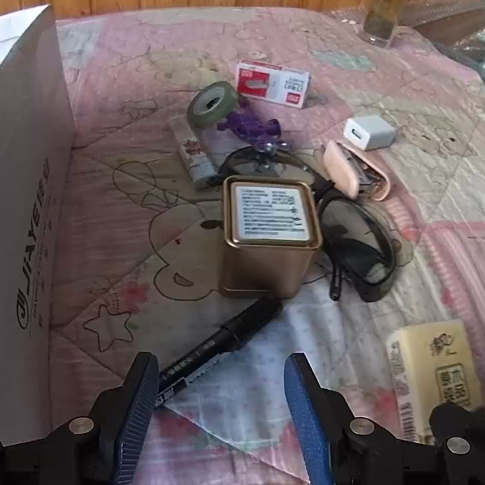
**Question:** After exchanging the positions of the green tape roll at (218, 99) and the black marker at (239, 329), would the camera see the black marker at (239, 329) as the nearer of the two?
**Answer:** no

**Question:** Which would a lidar pulse from the camera bounce back from sooner: the black marker at (239, 329) or the green tape roll at (218, 99)?
**Answer:** the black marker

**Question:** Rotating the picture 90 degrees counterclockwise, which would sit farther left, the black marker at (239, 329) or the green tape roll at (218, 99)?
**Answer:** the green tape roll

